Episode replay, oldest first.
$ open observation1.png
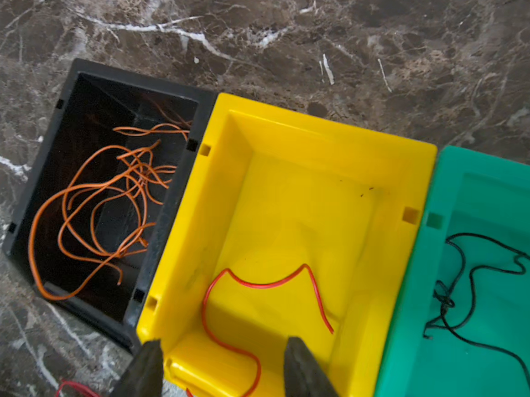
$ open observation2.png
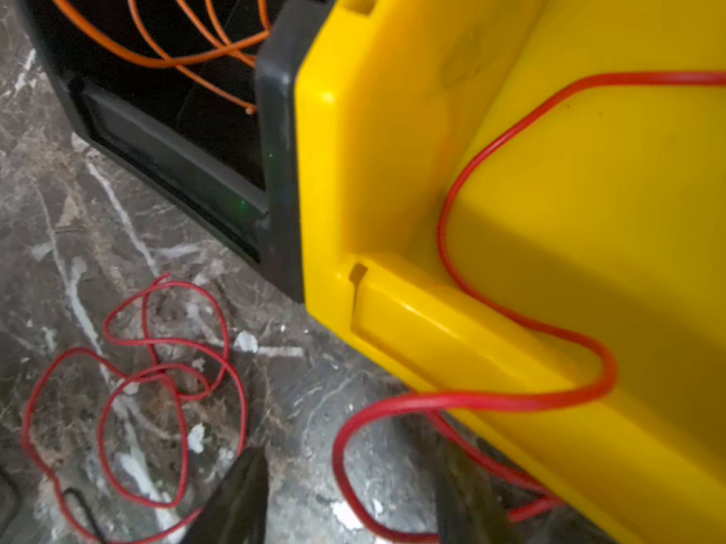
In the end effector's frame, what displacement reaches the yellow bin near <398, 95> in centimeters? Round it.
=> right 1, up 8 and forward 2
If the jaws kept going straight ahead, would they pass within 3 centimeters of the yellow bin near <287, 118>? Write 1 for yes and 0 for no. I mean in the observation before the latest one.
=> 0
